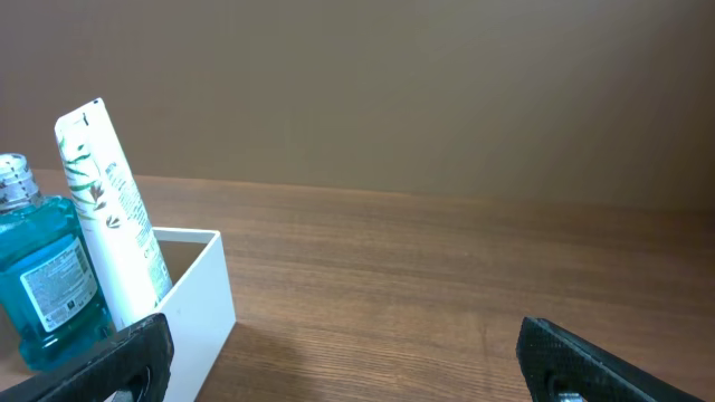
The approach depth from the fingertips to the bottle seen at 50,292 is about 14.7 cm.
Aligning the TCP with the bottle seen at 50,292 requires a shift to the left.
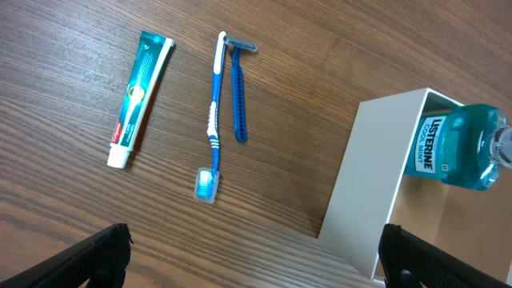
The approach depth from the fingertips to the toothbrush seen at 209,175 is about 16.7 cm.
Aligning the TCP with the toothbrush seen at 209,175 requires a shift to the left.
